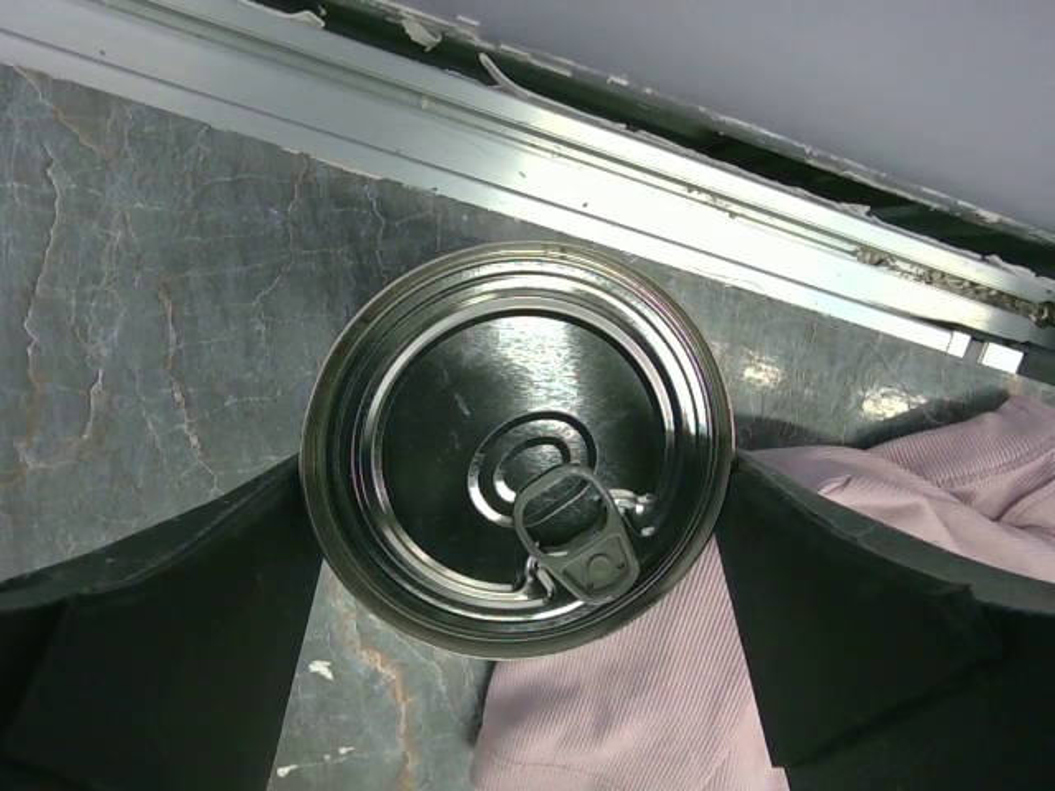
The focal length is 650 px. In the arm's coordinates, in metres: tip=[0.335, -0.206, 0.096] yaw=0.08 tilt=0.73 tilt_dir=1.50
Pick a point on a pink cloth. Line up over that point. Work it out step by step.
Pink cloth: at (647, 709)
Spot straight below the gripper: (519, 470)
Error right in the image ≈ 0.049 m
Error up in the image ≈ -0.100 m
Image right, in the arm's axes = (cos(yaw), sin(yaw)) = (cos(0.08), sin(0.08)) = (0.997, 0.080)
Image up, in the arm's axes = (-sin(yaw), cos(yaw)) = (-0.080, 0.997)
Move = error right × image right + error up × image up = 0.049 × (0.997, 0.080) + (-0.100) × (-0.080, 0.997) = (0.057, -0.096) m
Goal = tip + move = (0.335, -0.206) + (0.057, -0.096) = (0.392, -0.302) m
Distance to move = √(0.057² + (-0.096)²) = 0.112 m
Lined up to begin with (within 0.02 m)? 0.112 ≥ 0.02, so no
